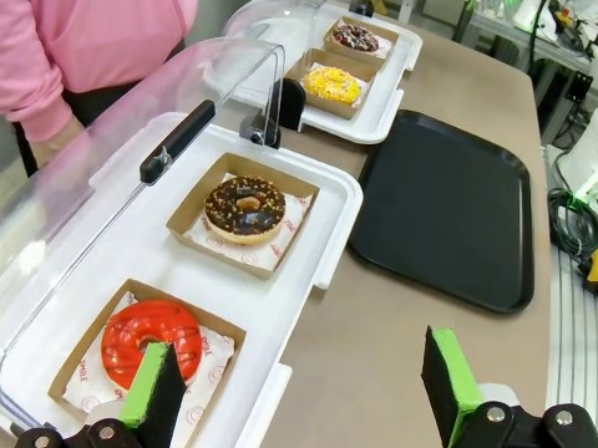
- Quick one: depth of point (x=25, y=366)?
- Somewhere near 35.6 centimetres.
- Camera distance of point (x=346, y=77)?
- Approximately 72.8 centimetres.
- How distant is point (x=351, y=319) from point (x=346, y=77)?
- Around 43.8 centimetres, point to point.
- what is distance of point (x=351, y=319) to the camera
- Point (x=351, y=319) sits about 46.2 centimetres away.
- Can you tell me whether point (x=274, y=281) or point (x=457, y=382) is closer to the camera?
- Point (x=457, y=382) is closer to the camera.
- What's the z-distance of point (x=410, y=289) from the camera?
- The camera is 49.9 centimetres from point (x=410, y=289).
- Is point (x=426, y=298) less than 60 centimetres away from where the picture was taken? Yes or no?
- Yes.
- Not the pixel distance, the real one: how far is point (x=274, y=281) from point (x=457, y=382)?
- Estimated: 36.7 centimetres.
